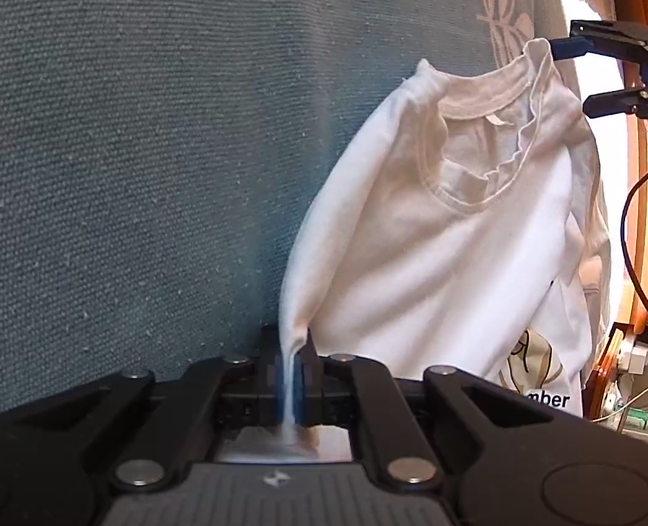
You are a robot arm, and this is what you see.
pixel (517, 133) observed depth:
27.1 cm
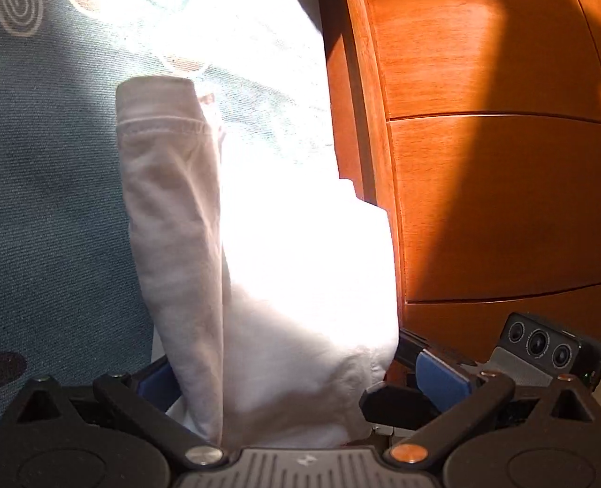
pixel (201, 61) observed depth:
21.8 cm
